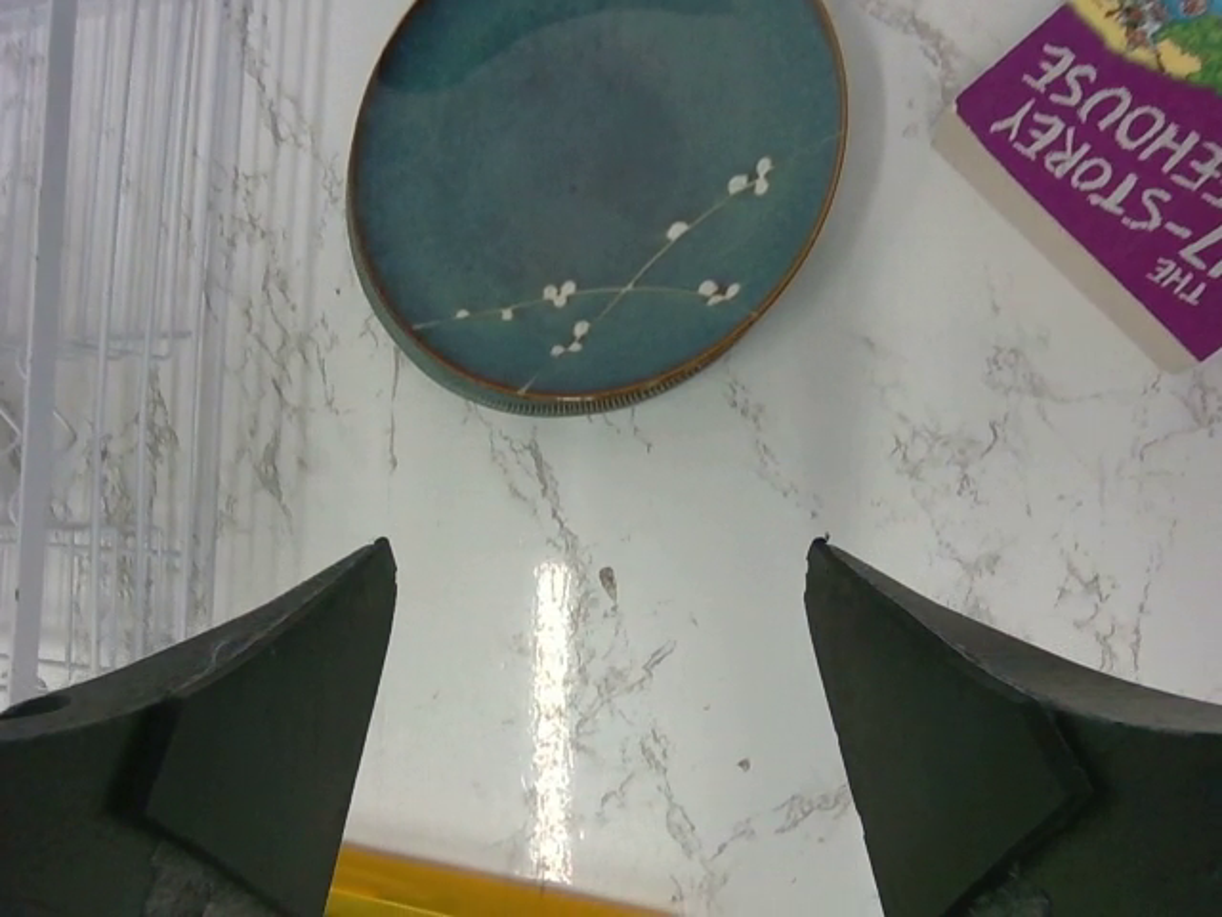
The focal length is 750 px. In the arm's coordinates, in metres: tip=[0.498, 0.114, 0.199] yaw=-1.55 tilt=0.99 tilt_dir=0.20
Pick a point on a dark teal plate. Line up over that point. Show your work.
Dark teal plate: at (602, 191)
Going straight down, the gripper lands at: (712, 550)
Offset right in the picture ≈ -0.043 m
Offset up in the picture ≈ 0.159 m
Picture right, in the arm's axes = (cos(yaw), sin(yaw)) = (cos(-1.55), sin(-1.55)) = (0.021, -1.000)
Picture up, in the arm's axes = (-sin(yaw), cos(yaw)) = (1.000, 0.021)
Move = offset right * picture right + offset up * picture up = -0.043 * (0.021, -1.000) + 0.159 * (1.000, 0.021) = (0.158, 0.046) m
New position = tip + move = (0.498, 0.114) + (0.158, 0.046) = (0.656, 0.160) m
Length of the move = sqrt(0.158^2 + 0.046^2) = 0.165 m
Lined up to begin with (within 0.02 m)? 0.165 >= 0.02, so no
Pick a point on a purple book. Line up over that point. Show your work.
Purple book: at (1127, 155)
Going straight down, the gripper lands at: (712, 550)
Offset right in the picture ≈ 0.156 m
Offset up in the picture ≈ 0.141 m
Picture right, in the arm's axes = (cos(yaw), sin(yaw)) = (cos(-1.55), sin(-1.55)) = (0.021, -1.000)
Picture up, in the arm's axes = (-sin(yaw), cos(yaw)) = (1.000, 0.021)
Move = offset right * picture right + offset up * picture up = 0.156 * (0.021, -1.000) + 0.141 * (1.000, 0.021) = (0.144, -0.153) m
New position = tip + move = (0.498, 0.114) + (0.144, -0.153) = (0.642, -0.039) m
Length of the move = sqrt(0.144^2 + (-0.153)^2) = 0.210 m
Lined up to begin with (within 0.02 m)? 0.210 >= 0.02, so no
